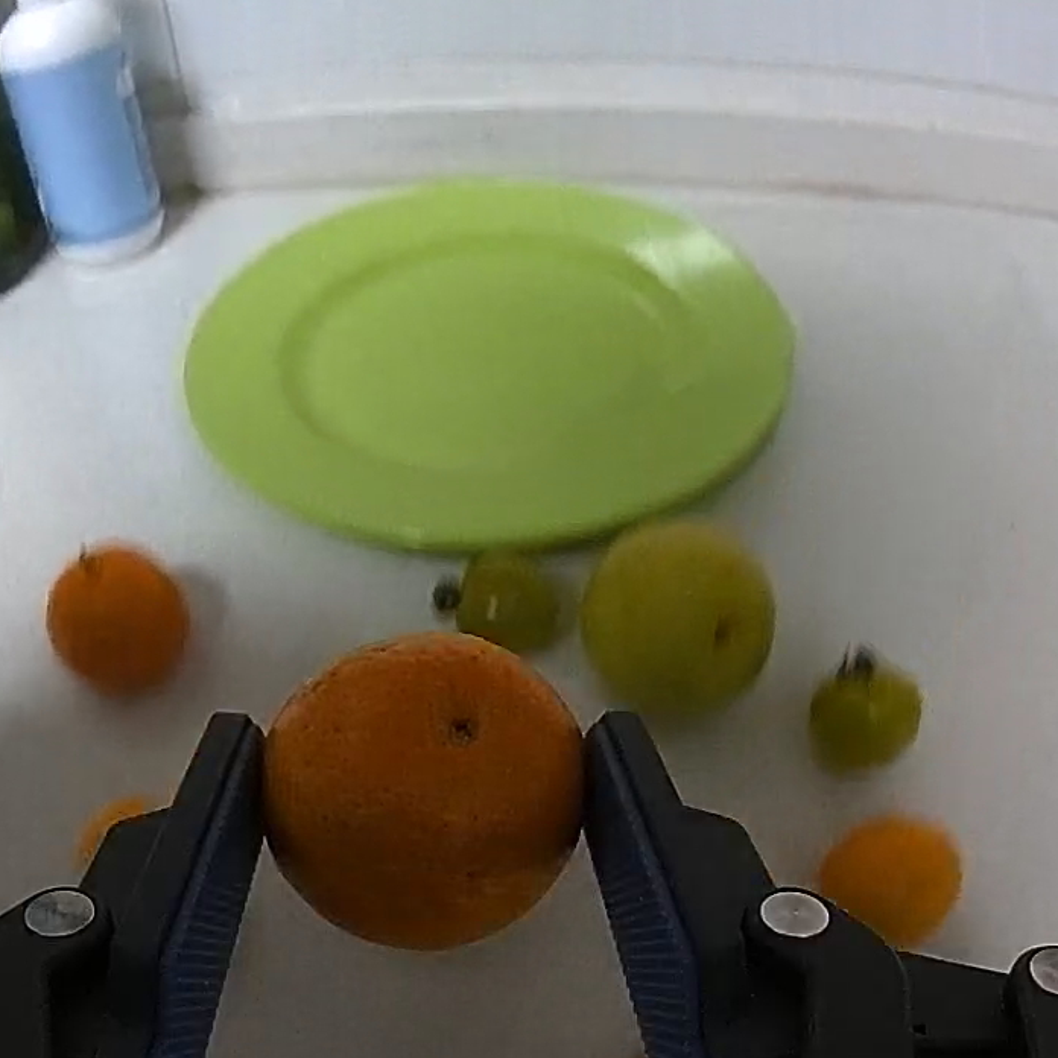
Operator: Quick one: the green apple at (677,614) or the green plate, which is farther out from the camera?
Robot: green plate
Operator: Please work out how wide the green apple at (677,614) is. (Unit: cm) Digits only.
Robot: 4.7
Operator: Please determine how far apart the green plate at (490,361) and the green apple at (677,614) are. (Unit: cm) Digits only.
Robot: 15.8
